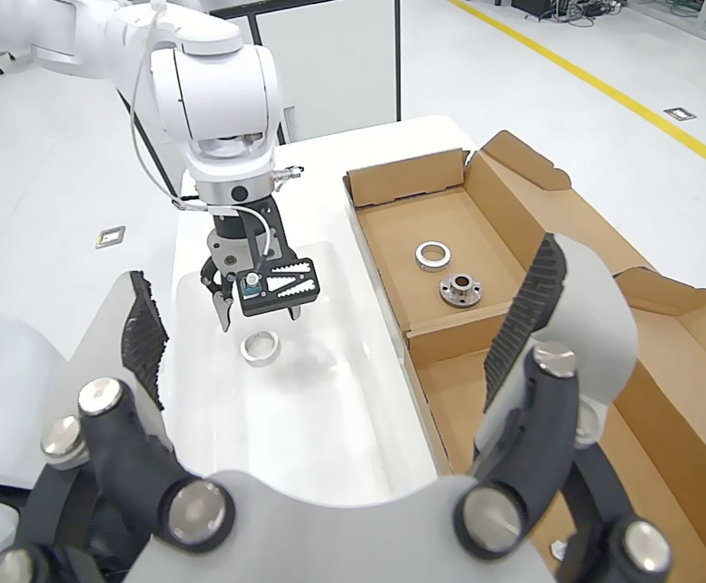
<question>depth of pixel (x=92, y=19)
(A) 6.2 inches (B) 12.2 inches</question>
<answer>(B) 12.2 inches</answer>
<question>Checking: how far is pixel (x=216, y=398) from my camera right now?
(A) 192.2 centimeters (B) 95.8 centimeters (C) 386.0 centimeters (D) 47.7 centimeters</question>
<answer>(D) 47.7 centimeters</answer>
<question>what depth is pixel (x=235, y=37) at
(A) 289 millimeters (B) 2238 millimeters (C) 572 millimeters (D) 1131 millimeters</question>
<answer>(A) 289 millimeters</answer>
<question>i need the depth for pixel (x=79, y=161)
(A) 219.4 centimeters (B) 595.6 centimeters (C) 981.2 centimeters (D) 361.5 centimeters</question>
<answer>(A) 219.4 centimeters</answer>
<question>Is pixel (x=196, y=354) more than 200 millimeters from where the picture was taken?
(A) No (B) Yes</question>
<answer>(B) Yes</answer>
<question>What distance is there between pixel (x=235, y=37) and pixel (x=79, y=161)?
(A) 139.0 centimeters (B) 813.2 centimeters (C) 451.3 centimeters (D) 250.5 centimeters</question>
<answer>(D) 250.5 centimeters</answer>
